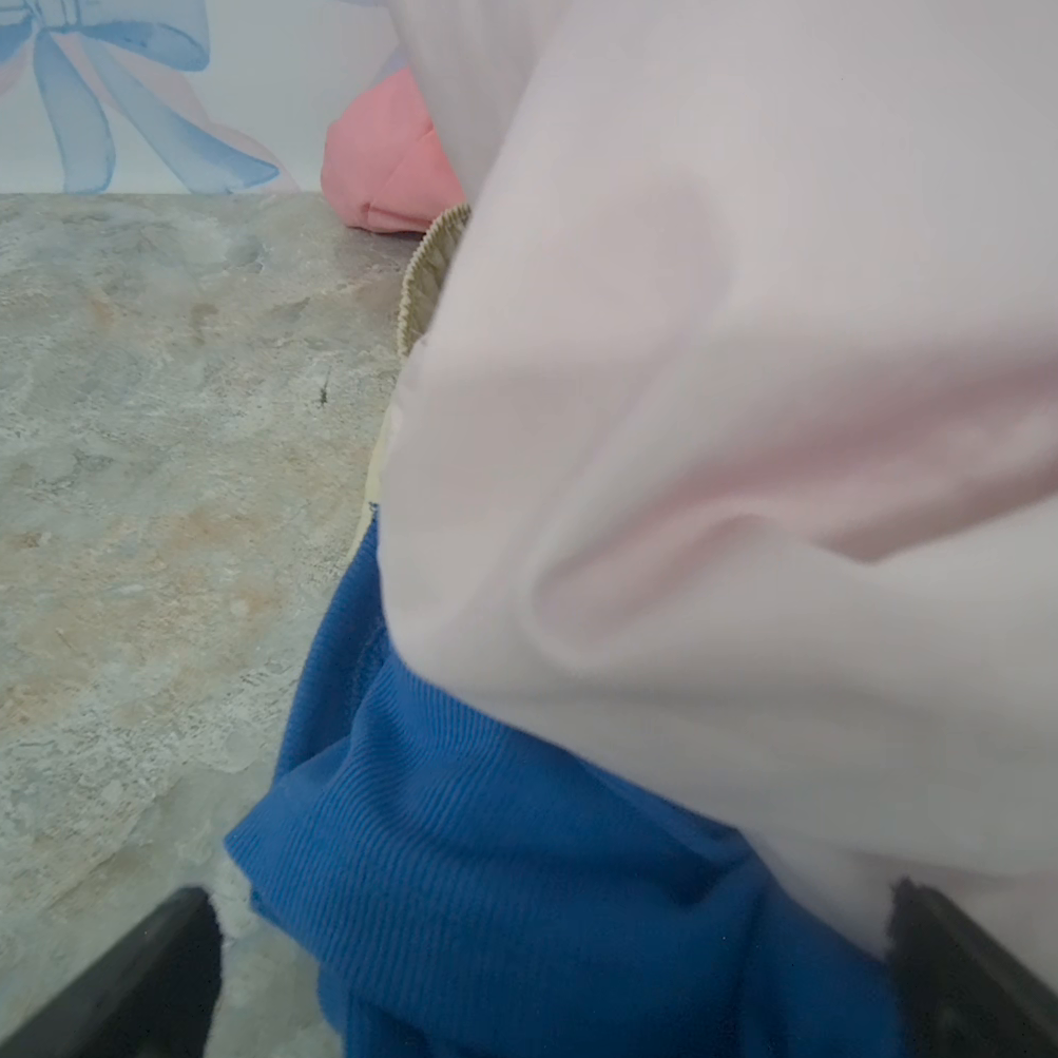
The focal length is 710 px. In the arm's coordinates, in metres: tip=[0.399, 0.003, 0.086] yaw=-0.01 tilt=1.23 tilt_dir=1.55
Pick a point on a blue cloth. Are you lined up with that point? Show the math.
Blue cloth: at (584, 991)
Going straight down, the gripper lands at: (551, 981)
Gap right in the picture ~ 0.005 m
Gap up in the picture ~ -0.001 m
Picture right, in the arm's axes = (cos(yaw), sin(yaw)) = (cos(-0.01), sin(-0.01)) = (1.000, -0.010)
Picture up, in the arm's axes = (-sin(yaw), cos(yaw)) = (0.010, 1.000)
Move = gap right * picture right + gap up * picture up = 0.005 * (1.000, -0.010) + (-0.001) * (0.010, 1.000) = (0.005, -0.001) m
Goal = tip + move = (0.399, 0.003) + (0.005, -0.001) = (0.404, 0.002) m
Distance to move = sqrt(0.005**2 + (-0.001)**2) = 0.005 m
Lined up (within 0.02 m)? 0.005 < 0.02, so yes
